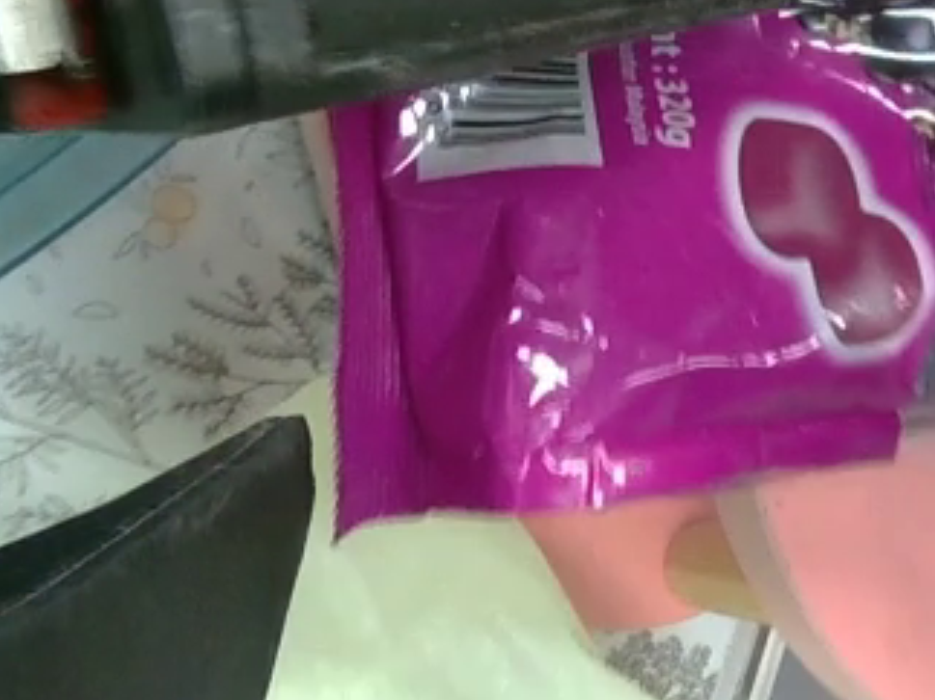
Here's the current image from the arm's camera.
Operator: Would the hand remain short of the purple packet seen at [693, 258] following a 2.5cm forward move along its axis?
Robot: no
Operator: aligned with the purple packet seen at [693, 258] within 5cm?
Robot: yes
